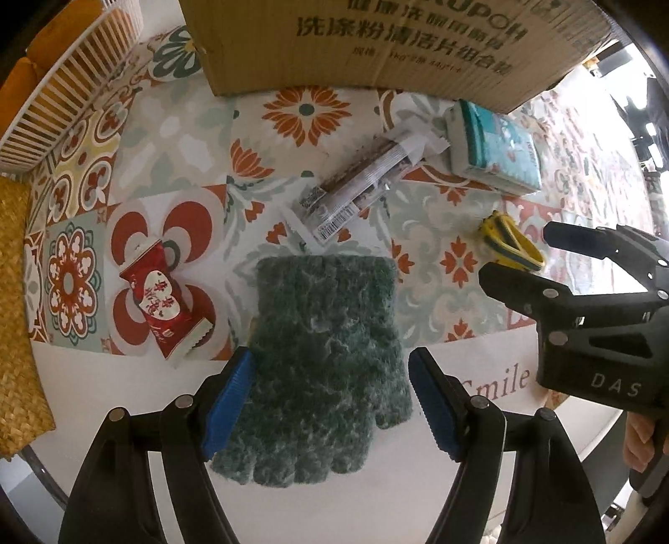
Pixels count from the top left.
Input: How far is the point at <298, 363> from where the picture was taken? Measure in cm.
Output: 10.9 cm.
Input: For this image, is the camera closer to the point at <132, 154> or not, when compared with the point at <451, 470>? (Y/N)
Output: Y.
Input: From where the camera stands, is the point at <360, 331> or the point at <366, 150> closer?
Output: The point at <360, 331>.
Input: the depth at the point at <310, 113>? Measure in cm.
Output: 13.2 cm.
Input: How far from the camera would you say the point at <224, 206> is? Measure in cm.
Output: 12.8 cm.
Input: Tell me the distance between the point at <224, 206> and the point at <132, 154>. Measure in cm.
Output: 8.9 cm.
